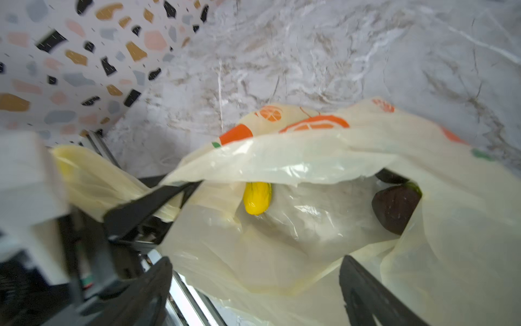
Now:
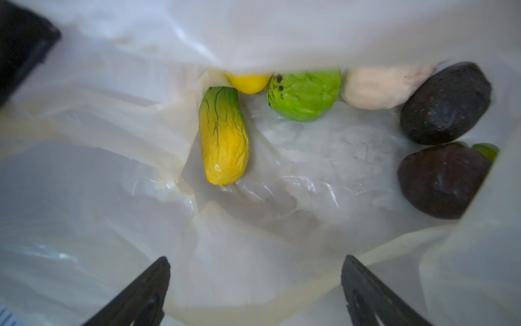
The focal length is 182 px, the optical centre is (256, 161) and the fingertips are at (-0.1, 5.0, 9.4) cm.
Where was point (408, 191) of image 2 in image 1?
[378, 216]
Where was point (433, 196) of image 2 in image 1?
[389, 220]
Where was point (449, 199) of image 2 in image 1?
[396, 222]
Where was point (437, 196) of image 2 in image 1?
[390, 220]
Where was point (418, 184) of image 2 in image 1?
[381, 212]
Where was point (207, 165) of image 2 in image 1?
[247, 203]
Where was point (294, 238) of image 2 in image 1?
[303, 248]
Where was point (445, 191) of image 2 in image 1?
[393, 217]
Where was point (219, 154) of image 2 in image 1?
[253, 196]
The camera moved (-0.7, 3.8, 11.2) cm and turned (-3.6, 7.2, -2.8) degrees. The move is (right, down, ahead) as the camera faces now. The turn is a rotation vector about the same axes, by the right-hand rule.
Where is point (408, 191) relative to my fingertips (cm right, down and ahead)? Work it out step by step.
Same point in image 1: (378, 216)
Lens distortion: small
Corrected for the turn = (378, 216) rotated by (3.6, -7.2, 2.8) degrees = (343, 205)
Parallax in x = 343 - 408 = -65 px
Pixels from centre = 343 - 256 = 87 px
Depth = (focal length * move right - pixels from centre * move ahead) / parallax = (182 * (-0.7) - 87 * 11.2) / (-65) = (-127.4 - 974.4) / (-65) = -1101.8 / (-65) = 17.0 cm
Right of the camera: about 14.2 cm
Down from the camera: about 2.6 cm
From the fingertips = (right, down, depth) - fingertips = (14.2, 2.6, 17.0) - (-0.1, 5.0, 9.4) = (14.3, -2.4, 7.6) cm
Between the fingers? no
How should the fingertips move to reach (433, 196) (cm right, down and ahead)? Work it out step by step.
Same point in image 1: (389, 220)
Lens distortion: small
Corrected for the turn = (389, 220) rotated by (3.6, -7.2, 2.8) degrees = (352, 209)
Parallax in x = 352 - 433 = -81 px
Pixels from centre = 352 - 256 = 96 px
Depth = (focal length * move right - pixels from centre * move ahead) / parallax = (182 * (-0.7) - 96 * 11.2) / (-81) = (-127.4 - 1075.2) / (-81) = -1202.6 / (-81) = 14.8 cm
Right of the camera: about 14.4 cm
Down from the camera: about 2.7 cm
From the fingertips = (right, down, depth) - fingertips = (14.4, 2.7, 14.8) - (-0.1, 5.0, 9.4) = (14.5, -2.3, 5.4) cm
Between the fingers? no
